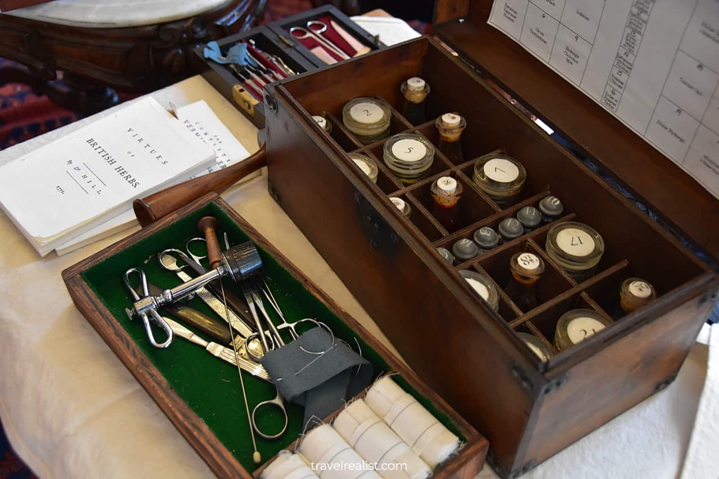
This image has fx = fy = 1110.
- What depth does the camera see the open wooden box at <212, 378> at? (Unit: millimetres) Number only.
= 957
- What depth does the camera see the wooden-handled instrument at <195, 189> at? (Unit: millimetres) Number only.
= 1067
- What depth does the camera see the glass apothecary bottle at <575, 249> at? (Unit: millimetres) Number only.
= 957
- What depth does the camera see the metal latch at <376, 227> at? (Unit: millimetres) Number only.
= 936
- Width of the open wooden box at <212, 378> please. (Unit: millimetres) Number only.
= 179
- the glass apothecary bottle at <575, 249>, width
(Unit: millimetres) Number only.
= 52
